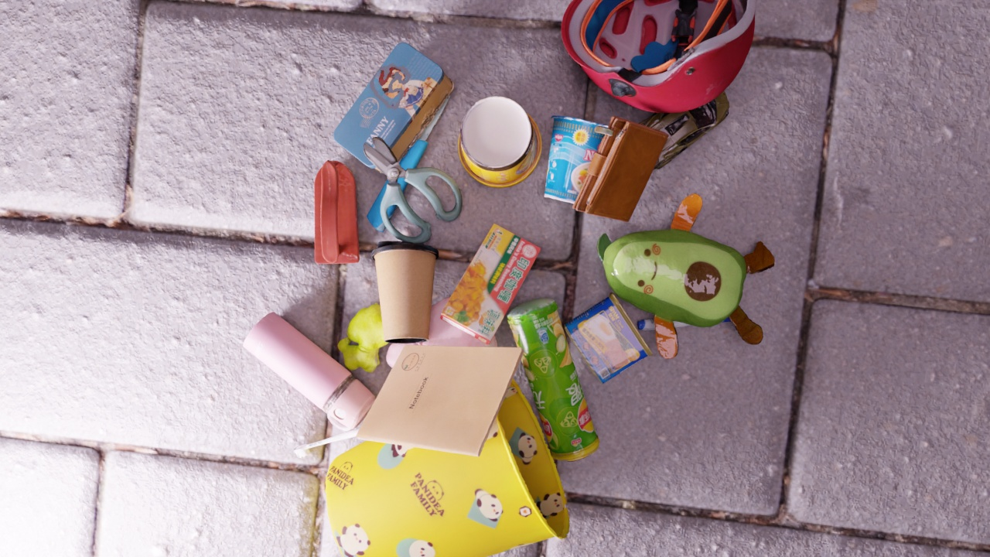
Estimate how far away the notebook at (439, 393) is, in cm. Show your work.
Edges: (358, 437), (520, 350)
Physical size across the view ≈ 23.2 cm
Size in the image = √((520 - 358)² + (437 - 350)²) = 184 px
Focal length ≈ 710 px
Depth = focal length · physical size / size in the image = 710 · 23.2 / 184 = 89.5 cm
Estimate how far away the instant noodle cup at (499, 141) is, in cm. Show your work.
Edges: (499, 96), (499, 187)
Physical size across the view ≈ 12.4 cm
Size in the image = 187 - 96 = 91 px
Depth = focal length · physical size / size in the image = 710 · 12.4 / 91 = 96.7 cm
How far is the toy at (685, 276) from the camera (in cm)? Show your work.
Edges: (601, 262), (773, 262)
Physical size across the view ≈ 23.4 cm
Size in the image = 773 - 601 = 172 px
Depth = focal length · physical size / size in the image = 710 · 23.4 / 172 = 96.6 cm
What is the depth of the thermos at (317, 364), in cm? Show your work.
Edges: (256, 324), (364, 418)
Physical size across the view ≈ 20.5 cm
Size in the image = √((364 - 256)² + (418 - 324)²) = 143 px
Depth = focal length · physical size / size in the image = 710 · 20.5 / 143 = 101.8 cm
